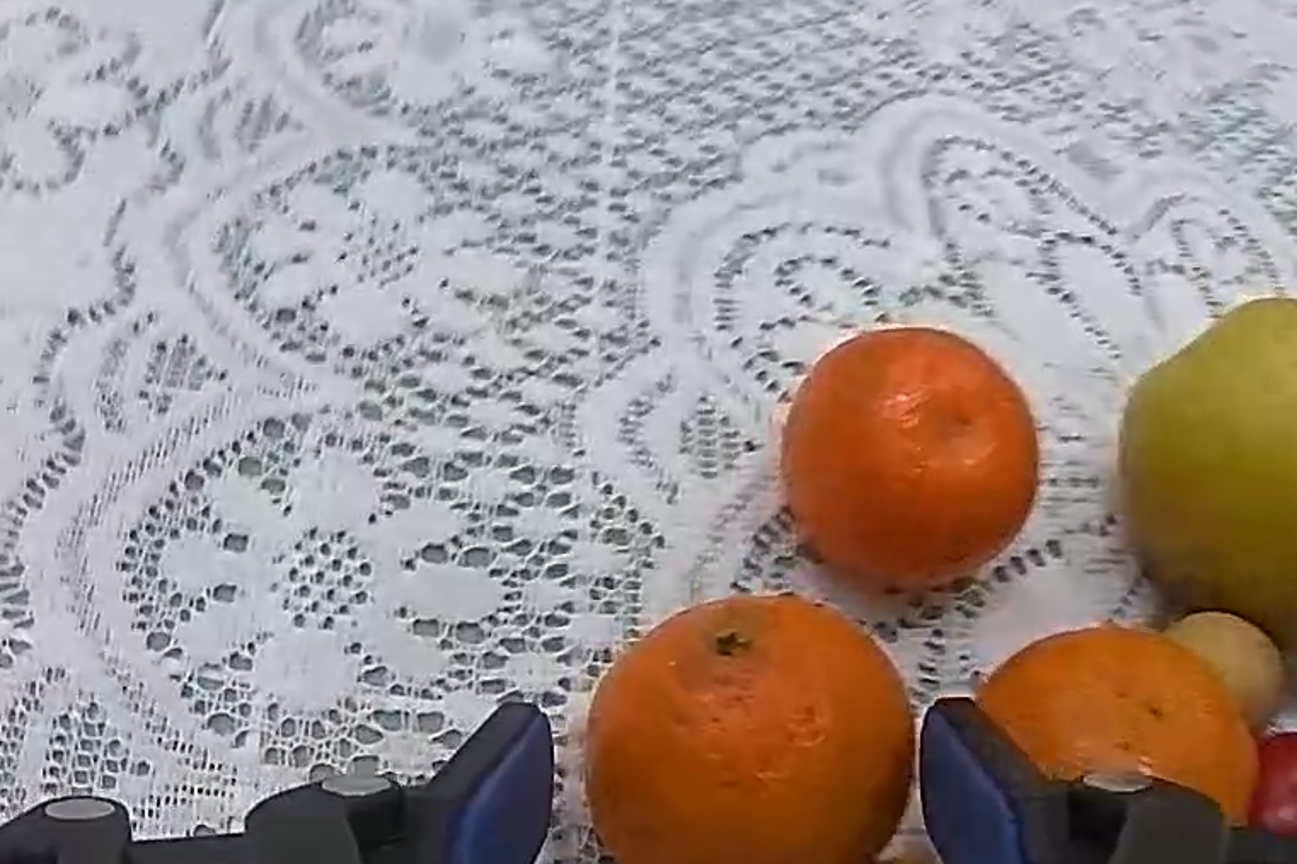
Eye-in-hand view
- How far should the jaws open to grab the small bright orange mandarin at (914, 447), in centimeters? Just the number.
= 4.2
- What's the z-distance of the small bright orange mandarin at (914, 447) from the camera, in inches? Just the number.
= 7.9
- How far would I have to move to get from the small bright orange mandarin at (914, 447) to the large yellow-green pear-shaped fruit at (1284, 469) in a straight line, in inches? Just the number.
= 2.6
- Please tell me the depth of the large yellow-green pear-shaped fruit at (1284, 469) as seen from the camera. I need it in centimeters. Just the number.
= 20.4
